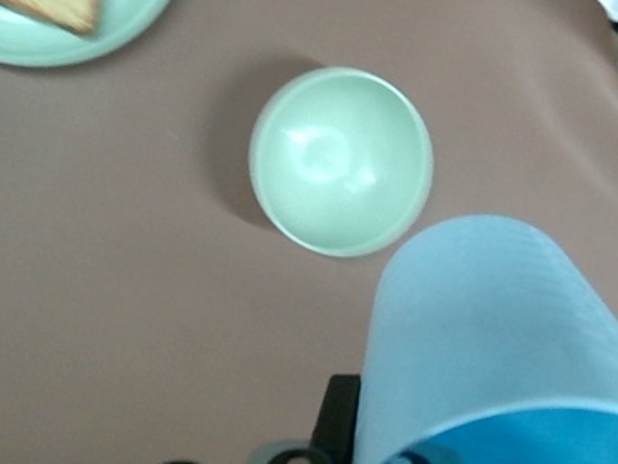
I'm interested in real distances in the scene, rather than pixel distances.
Straight-line distance, pixel (x=455, y=105) to pixel (x=143, y=227): 27.1 centimetres.
The estimated depth of pixel (x=155, y=437) from the camera is 53.5 centimetres.
The depth of pixel (x=455, y=105) is 55.8 centimetres.
